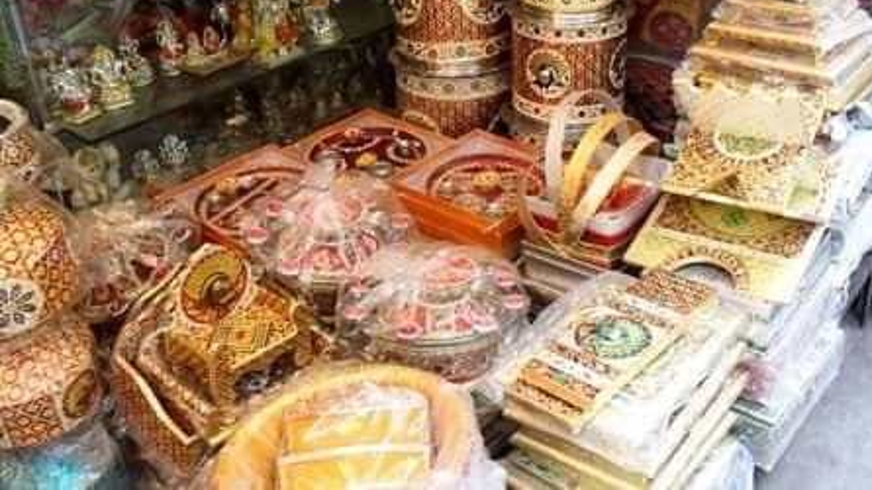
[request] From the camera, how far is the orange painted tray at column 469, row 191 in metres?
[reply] 2.70
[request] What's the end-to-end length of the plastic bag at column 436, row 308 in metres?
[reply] 0.30
